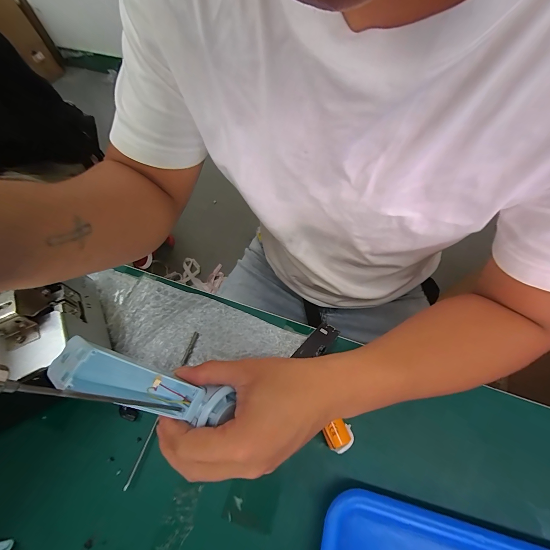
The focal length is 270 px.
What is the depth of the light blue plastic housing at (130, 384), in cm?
19.3
